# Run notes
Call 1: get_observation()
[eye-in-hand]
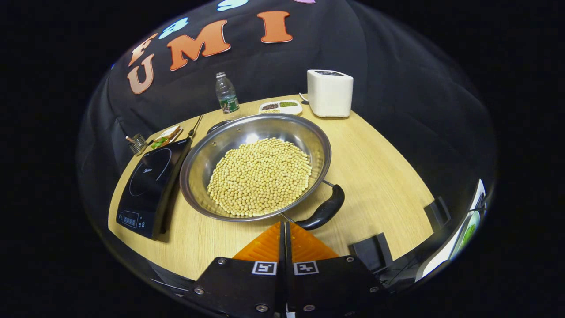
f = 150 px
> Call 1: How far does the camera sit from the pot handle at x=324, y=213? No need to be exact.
Its depth is about 14 cm.
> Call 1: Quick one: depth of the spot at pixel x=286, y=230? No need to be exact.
I'd estimate 12 cm.
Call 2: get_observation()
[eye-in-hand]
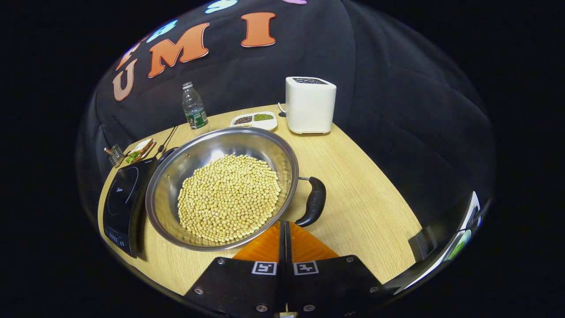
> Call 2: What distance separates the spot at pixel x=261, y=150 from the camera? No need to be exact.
About 28 cm from the camera.
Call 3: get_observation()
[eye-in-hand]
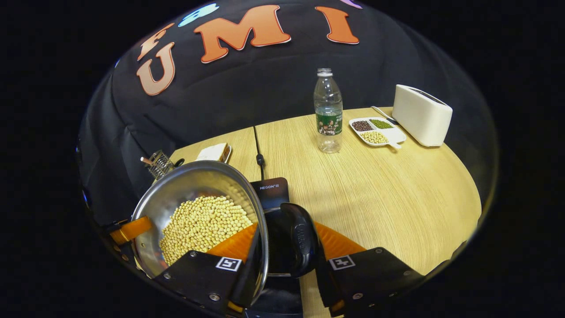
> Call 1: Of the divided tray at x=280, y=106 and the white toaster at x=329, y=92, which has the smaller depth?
The white toaster is in front.
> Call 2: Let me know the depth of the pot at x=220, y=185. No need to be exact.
Maybe 24 cm.
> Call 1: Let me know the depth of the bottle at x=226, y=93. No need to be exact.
It's roughly 38 cm from the lens.
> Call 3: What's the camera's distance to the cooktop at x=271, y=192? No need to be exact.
About 21 cm from the camera.
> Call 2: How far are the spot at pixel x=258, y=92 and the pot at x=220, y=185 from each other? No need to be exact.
I get 58 cm.
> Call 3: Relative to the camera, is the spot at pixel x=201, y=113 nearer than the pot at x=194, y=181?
no
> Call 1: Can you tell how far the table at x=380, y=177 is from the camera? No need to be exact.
Depth: 23 cm.
